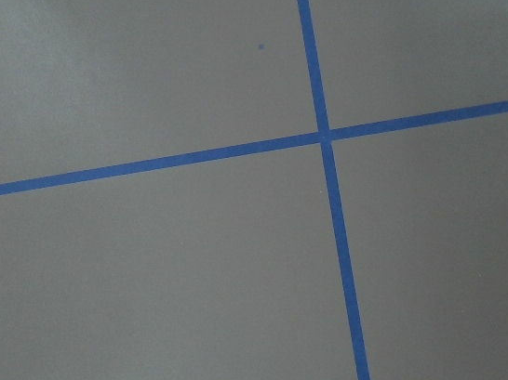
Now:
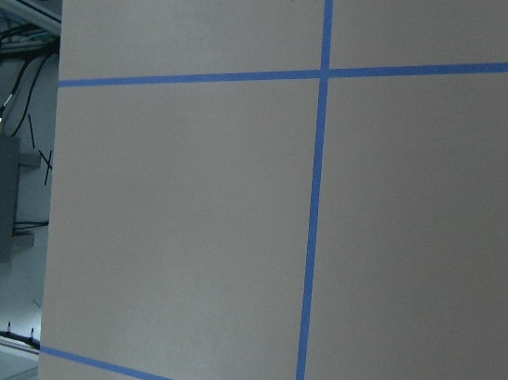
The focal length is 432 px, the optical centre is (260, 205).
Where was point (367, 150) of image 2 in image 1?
[402, 223]
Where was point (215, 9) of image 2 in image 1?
[153, 70]
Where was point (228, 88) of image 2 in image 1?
[194, 172]
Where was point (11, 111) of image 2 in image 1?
out of view
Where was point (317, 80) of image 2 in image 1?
[318, 145]
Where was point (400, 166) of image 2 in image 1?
[449, 237]
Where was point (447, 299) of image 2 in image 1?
out of view
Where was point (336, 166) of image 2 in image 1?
[367, 251]
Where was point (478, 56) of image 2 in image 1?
[507, 92]
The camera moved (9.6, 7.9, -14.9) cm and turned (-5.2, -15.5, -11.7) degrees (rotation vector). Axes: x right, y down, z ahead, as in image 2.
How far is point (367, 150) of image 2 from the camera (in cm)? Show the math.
In image 1: (402, 223)
Lens distortion: small
With the camera's turn undone = (402, 223) rotated by (5.2, 15.5, 11.7) degrees = (543, 229)
Parallax in x = 543 - 367 = 176 px
Pixels from centre = 543 - 260 = 283 px
Depth = (focal length * move right - pixels from centre * move ahead) / parallax = (432 * 9.6 - 283 * (-14.9)) / 176 = (4147.2 - (-4216.7)) / 176 = 8363.9 / 176 = 47.5 cm
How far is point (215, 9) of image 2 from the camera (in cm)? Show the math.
In image 1: (153, 70)
Lens distortion: small
With the camera's turn undone = (153, 70) rotated by (5.2, 15.5, 11.7) degrees = (303, 22)
Parallax in x = 303 - 215 = 88 px
Pixels from centre = 303 - 260 = 43 px
Depth = (focal length * move right - pixels from centre * move ahead) / parallax = (432 * 9.6 - 43 * (-14.9)) / 88 = (4147.2 - (-640.7)) / 88 = 4787.9 / 88 = 54.4 cm
